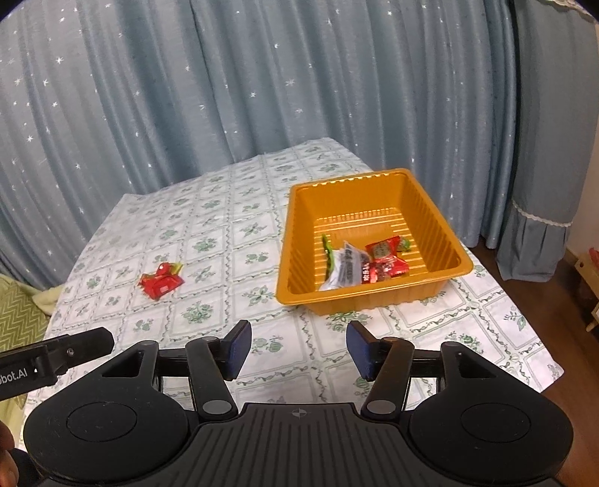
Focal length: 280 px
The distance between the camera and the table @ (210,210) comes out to 25.0 inches.
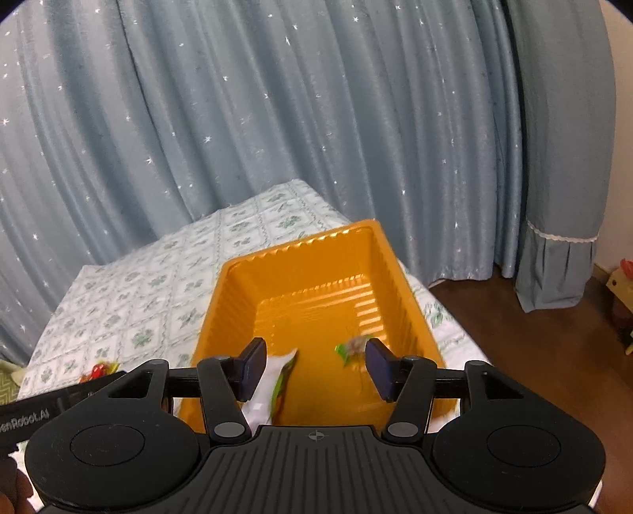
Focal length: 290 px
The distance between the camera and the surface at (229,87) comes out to 25.8 inches.
